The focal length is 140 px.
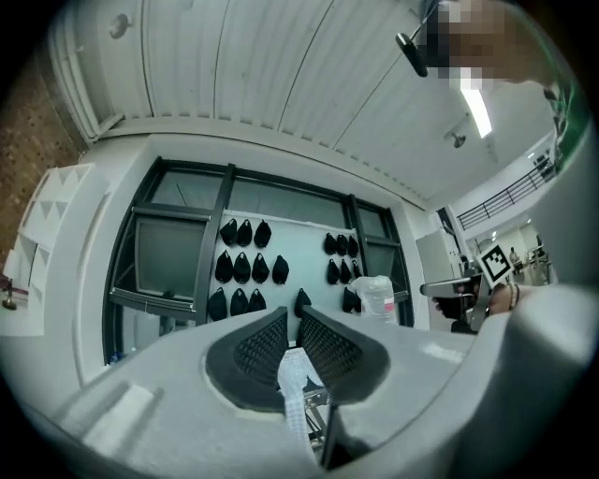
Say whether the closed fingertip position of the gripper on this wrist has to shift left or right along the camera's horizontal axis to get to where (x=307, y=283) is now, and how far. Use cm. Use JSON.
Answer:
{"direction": "right", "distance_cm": 10.5}

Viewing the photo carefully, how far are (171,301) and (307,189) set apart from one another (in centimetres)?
189.7

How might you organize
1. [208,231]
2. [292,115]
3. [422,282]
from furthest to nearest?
1. [422,282]
2. [292,115]
3. [208,231]

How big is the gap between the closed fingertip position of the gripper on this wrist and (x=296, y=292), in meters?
1.285

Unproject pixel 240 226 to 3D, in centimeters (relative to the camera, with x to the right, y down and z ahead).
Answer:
(-54.4, -9.7, 131.9)

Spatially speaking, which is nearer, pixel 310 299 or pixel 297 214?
pixel 310 299

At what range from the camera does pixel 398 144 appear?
1.466 metres

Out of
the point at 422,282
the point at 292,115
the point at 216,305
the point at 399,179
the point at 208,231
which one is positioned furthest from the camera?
the point at 399,179

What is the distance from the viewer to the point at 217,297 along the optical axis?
0.992 meters

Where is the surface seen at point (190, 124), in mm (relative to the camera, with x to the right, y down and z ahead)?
(-1138, -1210, 1066)

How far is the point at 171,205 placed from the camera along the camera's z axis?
1.074m

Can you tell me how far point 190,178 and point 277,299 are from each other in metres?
1.709

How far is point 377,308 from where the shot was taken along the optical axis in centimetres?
89.6

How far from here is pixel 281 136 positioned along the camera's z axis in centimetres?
142.0

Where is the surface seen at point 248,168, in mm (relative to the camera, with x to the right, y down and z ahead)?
(-569, -815, 1551)

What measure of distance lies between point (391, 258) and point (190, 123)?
129.20 inches

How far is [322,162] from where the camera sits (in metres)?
1.608

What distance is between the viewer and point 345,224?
1984mm

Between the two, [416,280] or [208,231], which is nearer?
[208,231]

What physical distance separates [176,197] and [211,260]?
0.938 metres

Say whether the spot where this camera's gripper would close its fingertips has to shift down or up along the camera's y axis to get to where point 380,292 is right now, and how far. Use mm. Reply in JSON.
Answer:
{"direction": "down", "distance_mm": 366}

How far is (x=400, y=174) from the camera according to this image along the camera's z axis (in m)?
1.958

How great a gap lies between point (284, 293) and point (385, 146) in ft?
7.211

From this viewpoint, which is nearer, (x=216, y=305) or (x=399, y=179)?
(x=216, y=305)

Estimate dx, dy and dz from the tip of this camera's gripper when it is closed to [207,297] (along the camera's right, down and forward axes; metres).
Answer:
(-0.687, 0.409, 0.821)

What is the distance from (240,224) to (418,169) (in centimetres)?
284.7

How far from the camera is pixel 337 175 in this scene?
1705mm
